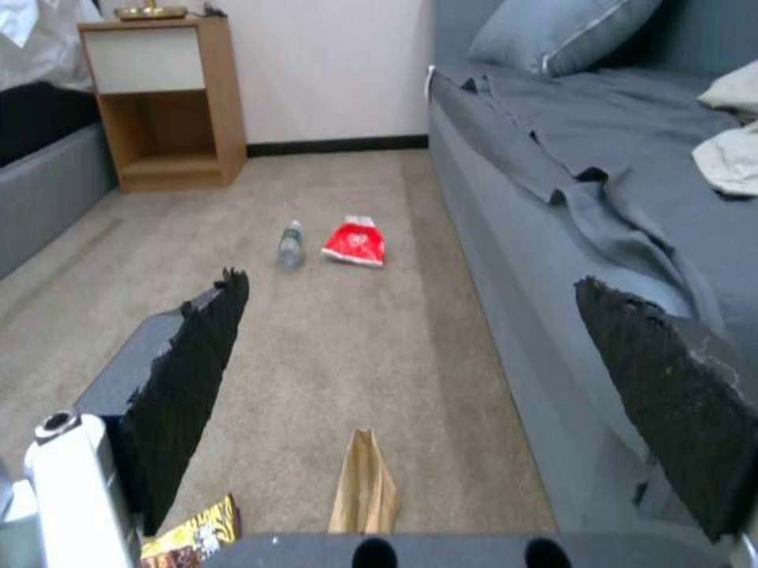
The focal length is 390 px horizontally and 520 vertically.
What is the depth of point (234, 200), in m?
1.381
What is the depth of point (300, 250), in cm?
101.7
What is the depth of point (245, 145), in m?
1.710
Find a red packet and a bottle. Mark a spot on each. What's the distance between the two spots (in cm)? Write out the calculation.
Red packet: pixel (356, 243), depth ~ 101.7 cm
Bottle: pixel (290, 245), depth ~ 99.2 cm
Offset in the image plane ~ 16.7 cm
Depth offset = 101.7 - 99.2 = 2.5 cm
Straight-line distance = sqrt(offset in the image plane**2 + depth offset**2) = sqrt(16.7**2 + 2.5**2) = 16.9 cm
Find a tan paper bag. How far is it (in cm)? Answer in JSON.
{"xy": [367, 502], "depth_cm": 50.7}
